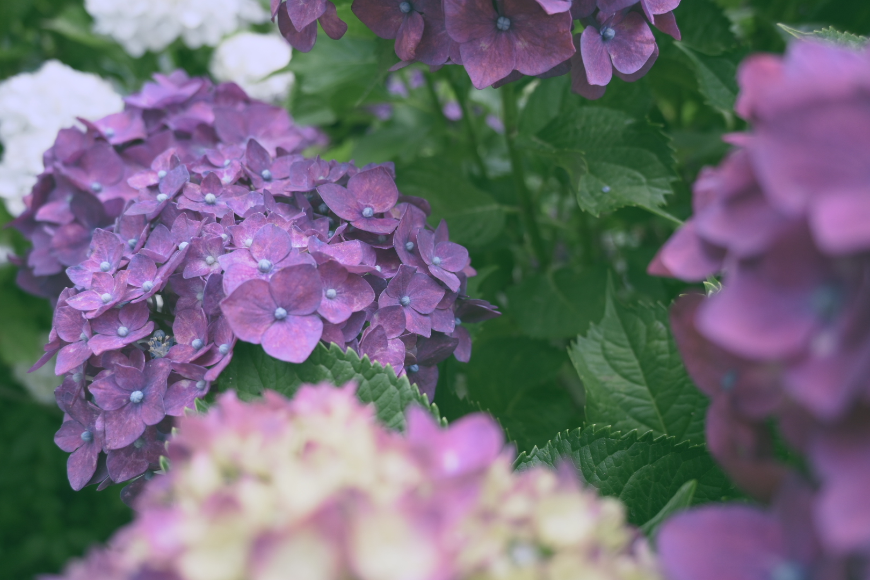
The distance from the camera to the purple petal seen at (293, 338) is 36.3cm.
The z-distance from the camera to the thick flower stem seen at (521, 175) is 53.1cm.
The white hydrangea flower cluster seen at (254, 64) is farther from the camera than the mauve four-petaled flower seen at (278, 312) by 31.7cm.
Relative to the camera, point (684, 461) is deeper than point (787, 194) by 11.9cm.
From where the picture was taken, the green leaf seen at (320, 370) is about 36.4cm away.
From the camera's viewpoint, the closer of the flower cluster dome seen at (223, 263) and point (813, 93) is point (813, 93).
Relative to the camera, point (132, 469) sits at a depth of 38.2cm.
